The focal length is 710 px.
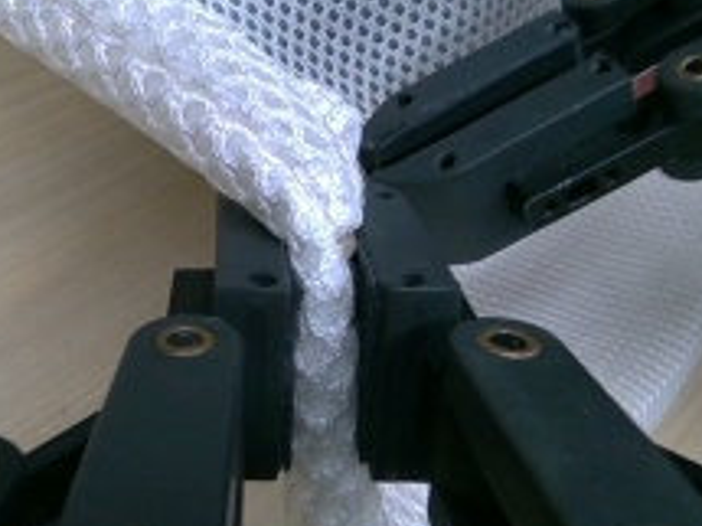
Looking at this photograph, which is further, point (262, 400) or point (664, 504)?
point (262, 400)

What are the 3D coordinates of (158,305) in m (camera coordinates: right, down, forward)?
(-0.044, 0.010, 0.157)

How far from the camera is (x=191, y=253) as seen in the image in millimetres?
167

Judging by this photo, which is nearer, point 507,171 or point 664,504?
point 664,504

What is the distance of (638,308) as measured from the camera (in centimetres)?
21.4

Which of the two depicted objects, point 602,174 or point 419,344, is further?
point 602,174

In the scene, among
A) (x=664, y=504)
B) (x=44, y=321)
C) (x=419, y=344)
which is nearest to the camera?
(x=664, y=504)

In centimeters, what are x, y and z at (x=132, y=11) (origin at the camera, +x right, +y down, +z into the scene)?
(-3.2, -3.7, 9.9)

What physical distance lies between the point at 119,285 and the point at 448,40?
3.80 inches

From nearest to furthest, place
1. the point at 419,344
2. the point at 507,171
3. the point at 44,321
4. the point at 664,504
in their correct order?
the point at 664,504 → the point at 419,344 → the point at 507,171 → the point at 44,321

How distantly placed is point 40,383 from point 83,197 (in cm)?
4.5

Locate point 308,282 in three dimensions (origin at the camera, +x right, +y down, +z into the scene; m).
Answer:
(-0.006, 0.002, 0.090)

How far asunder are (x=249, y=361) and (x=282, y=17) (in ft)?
0.333

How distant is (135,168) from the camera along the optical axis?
0.555 feet

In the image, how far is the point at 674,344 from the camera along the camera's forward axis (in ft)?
0.711

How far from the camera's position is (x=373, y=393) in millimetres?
85

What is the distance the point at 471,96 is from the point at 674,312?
144 millimetres

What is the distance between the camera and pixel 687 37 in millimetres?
127

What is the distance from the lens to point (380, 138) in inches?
4.17

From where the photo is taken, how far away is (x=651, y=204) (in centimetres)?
22.7

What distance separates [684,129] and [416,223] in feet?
0.146

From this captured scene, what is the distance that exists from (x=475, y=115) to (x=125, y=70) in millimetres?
51

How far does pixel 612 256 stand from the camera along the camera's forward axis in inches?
8.47
